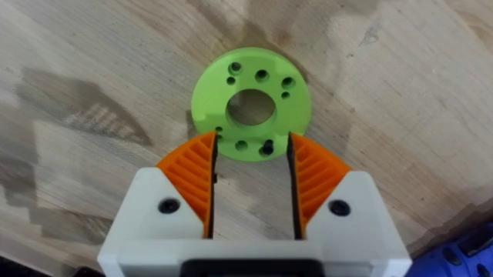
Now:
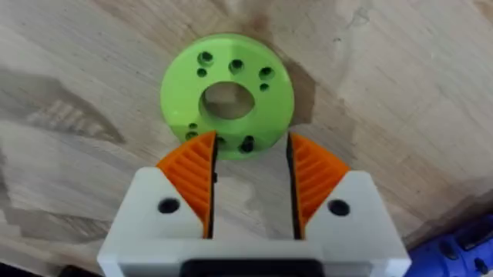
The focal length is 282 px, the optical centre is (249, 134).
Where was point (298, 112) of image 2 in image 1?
[313, 120]
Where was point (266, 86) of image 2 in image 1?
[287, 94]
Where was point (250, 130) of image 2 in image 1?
[270, 135]
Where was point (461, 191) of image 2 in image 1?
[462, 200]
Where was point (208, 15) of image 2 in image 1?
[237, 31]
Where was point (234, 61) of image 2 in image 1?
[260, 71]
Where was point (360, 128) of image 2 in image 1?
[368, 136]
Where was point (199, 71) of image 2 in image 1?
[228, 79]
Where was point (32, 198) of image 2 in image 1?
[58, 197]
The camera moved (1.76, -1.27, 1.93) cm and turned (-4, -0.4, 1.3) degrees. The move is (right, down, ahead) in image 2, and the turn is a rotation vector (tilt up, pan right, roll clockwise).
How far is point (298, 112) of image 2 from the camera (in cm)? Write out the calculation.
Match in image 1: (313, 120)
Lens distortion: small
Corrected for the turn = (313, 120) rotated by (4, 0.4, -1.3) degrees = (315, 99)
Shift in x = 315 - 298 = 17 px
Pixels from centre = 315 - 249 = 66 px
Depth = (focal length * move right - pixels from centre * move ahead) / shift = (282 * 1.76 - 66 * 1.93) / 17 = (496.32 - 127.38) / 17 = 368.94 / 17 = 21.7 cm
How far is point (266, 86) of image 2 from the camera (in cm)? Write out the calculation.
Match in image 1: (287, 94)
Lens distortion: small
Corrected for the turn = (287, 94) rotated by (4, 0.4, -1.3) degrees = (288, 73)
Shift in x = 288 - 266 = 22 px
Pixels from centre = 288 - 249 = 39 px
Depth = (focal length * move right - pixels from centre * move ahead) / shift = (282 * 1.76 - 39 * 1.93) / 22 = (496.32 - 75.27) / 22 = 421.05 / 22 = 19.1 cm
